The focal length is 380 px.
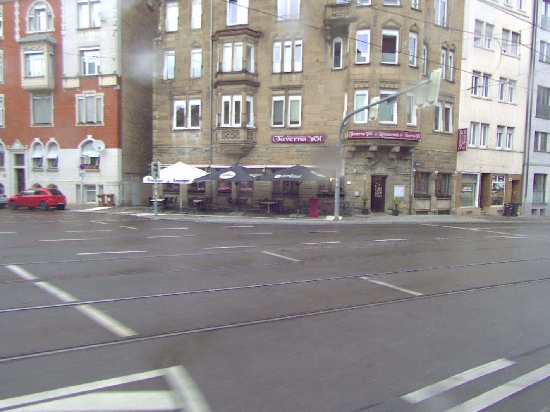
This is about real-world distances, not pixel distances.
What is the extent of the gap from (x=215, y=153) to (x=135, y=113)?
9.14 m

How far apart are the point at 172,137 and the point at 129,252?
67.0 feet

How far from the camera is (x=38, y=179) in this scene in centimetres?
2995

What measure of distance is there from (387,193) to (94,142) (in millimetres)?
21408

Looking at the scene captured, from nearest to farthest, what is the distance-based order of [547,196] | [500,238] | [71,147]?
[500,238], [71,147], [547,196]

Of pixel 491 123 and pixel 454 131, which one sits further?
pixel 491 123

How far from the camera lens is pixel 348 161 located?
24862 millimetres

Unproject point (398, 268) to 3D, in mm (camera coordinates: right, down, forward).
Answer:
(2508, 1228, 7926)

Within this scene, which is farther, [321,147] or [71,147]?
[71,147]

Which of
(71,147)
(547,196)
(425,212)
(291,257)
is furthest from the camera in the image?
(547,196)

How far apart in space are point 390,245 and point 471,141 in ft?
73.3

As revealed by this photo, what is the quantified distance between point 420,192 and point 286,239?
18.3 meters

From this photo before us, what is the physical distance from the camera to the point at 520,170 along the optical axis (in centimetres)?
3243

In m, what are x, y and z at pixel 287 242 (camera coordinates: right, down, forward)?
(0.33, 0.99, 10.73)

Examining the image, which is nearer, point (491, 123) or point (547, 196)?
point (491, 123)

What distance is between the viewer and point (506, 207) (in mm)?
31058

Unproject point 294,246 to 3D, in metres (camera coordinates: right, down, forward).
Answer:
(0.49, 1.02, 10.14)

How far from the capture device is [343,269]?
750 cm

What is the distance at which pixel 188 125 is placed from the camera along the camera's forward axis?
27.2m

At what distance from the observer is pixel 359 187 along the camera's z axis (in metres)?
24.9

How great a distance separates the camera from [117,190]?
28.6m

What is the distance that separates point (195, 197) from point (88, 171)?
10.1 meters

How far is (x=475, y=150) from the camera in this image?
2936 cm
